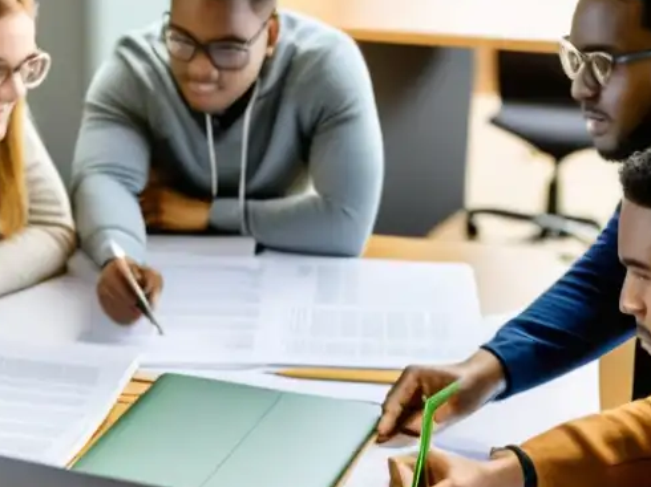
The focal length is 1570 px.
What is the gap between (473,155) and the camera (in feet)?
17.0

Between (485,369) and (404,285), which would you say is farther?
(404,285)

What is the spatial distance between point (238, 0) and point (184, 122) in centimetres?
25

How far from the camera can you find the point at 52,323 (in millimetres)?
1951

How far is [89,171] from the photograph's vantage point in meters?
2.27

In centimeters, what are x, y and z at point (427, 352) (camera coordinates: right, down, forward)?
(12, 13, 186)

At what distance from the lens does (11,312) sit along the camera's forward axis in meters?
1.96

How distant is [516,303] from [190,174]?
1.92 feet

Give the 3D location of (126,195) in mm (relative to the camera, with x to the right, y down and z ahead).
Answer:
(-282, -68, 2227)

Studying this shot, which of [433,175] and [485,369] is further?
[433,175]

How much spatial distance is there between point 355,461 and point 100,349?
38cm

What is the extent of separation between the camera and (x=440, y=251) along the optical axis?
7.38 feet

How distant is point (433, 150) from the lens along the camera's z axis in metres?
3.78

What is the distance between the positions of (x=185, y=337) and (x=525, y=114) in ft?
7.09

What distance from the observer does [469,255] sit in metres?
2.23

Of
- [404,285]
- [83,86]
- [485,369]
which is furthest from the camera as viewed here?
[83,86]

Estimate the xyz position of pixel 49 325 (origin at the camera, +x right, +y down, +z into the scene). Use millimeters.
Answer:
(-344, 102, 1942)

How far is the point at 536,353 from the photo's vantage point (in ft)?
5.75

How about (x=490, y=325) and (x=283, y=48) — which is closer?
(x=490, y=325)

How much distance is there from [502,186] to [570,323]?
313cm

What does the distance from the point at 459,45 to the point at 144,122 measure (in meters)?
1.04

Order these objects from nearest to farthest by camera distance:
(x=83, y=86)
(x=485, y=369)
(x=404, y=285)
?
(x=485, y=369)
(x=404, y=285)
(x=83, y=86)

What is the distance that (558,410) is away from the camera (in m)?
1.73
